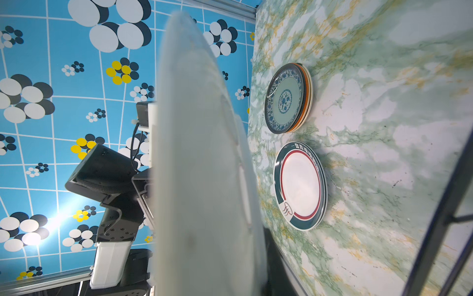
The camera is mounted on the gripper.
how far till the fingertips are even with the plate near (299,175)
23.4cm
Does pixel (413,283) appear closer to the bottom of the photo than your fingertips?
Yes
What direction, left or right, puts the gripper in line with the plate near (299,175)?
Right
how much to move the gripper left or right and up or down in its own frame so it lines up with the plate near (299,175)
11.5cm to the right, then 12.8cm down
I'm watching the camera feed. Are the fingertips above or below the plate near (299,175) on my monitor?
Below
